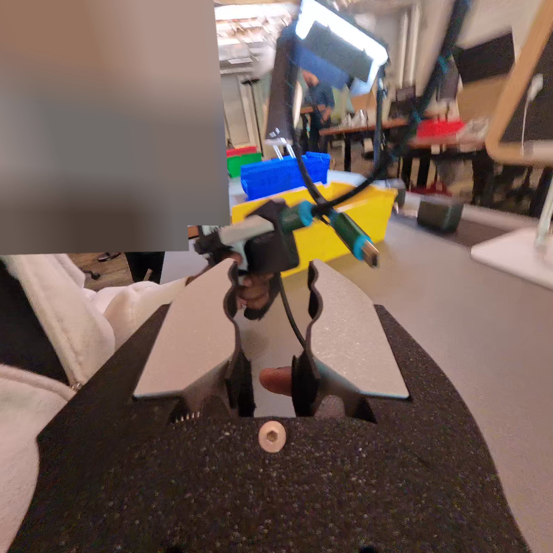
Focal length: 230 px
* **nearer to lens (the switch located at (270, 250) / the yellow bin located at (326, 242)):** switch
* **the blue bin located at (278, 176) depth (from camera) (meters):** 0.763
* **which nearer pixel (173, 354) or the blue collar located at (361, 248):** pixel (173, 354)
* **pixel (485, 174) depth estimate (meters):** 1.867
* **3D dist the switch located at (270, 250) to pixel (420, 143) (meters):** 2.153
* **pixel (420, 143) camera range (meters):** 1.764
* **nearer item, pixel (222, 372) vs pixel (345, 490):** pixel (345, 490)
